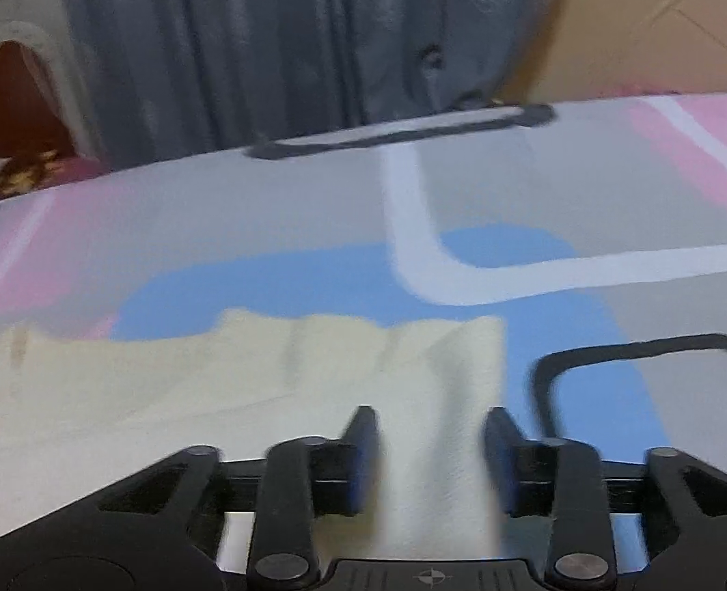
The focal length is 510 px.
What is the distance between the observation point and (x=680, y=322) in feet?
0.640

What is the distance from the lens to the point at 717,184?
265 mm

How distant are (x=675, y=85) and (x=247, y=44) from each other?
3.607 feet

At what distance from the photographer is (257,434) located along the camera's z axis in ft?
0.627

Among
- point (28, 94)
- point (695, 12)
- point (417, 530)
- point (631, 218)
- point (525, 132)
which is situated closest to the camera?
point (417, 530)

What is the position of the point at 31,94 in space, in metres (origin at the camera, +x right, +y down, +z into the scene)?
(-0.988, -0.569, 1.162)

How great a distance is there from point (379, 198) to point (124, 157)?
121.8cm

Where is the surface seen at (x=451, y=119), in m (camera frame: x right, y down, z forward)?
(0.069, -0.144, 0.392)

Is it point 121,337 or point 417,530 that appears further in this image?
point 121,337

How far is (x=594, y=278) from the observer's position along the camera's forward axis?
0.227m

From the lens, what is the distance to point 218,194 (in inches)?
14.14

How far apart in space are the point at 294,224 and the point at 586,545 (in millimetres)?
274

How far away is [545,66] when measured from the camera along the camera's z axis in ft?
3.565

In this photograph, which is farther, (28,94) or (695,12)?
(28,94)

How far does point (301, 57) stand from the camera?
1131 mm

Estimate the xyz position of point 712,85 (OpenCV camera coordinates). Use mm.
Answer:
(921, -578, 1043)

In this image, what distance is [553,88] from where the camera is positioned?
1.118 m

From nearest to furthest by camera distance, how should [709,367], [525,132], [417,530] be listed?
[417,530] → [709,367] → [525,132]

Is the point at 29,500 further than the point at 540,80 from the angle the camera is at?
No

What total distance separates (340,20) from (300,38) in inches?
4.48

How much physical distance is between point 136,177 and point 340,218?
228 millimetres

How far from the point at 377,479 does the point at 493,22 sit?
1078mm

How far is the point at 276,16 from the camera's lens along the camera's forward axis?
1.066m
